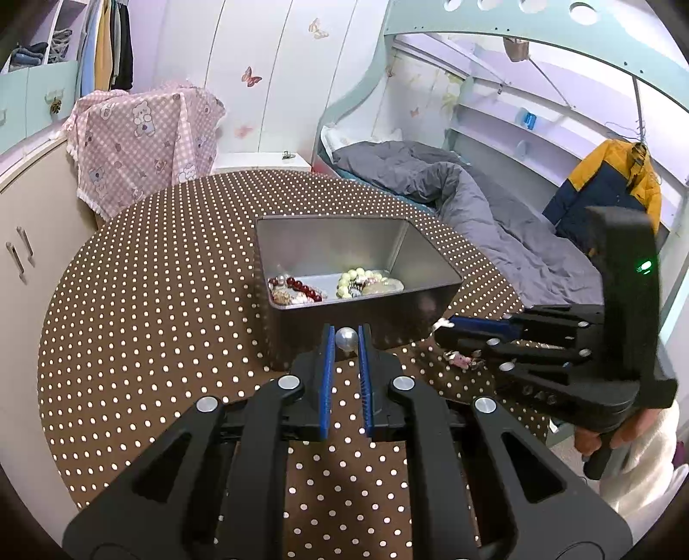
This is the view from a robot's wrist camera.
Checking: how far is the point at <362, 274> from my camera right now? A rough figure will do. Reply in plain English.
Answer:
About 26 centimeters from the camera.
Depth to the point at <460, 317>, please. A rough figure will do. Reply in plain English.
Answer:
It's about 18 centimeters away.
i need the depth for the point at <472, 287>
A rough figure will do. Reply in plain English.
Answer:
The depth is 30 centimeters.
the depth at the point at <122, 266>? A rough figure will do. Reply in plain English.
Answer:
20 centimeters, roughly.
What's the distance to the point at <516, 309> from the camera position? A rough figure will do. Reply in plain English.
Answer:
Roughly 28 centimeters.
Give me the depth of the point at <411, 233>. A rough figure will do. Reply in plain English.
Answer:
About 24 centimeters.
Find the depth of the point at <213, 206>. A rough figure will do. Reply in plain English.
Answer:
31 centimeters from the camera.
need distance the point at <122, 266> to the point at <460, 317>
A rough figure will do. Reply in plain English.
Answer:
About 31 centimeters, straight-line.
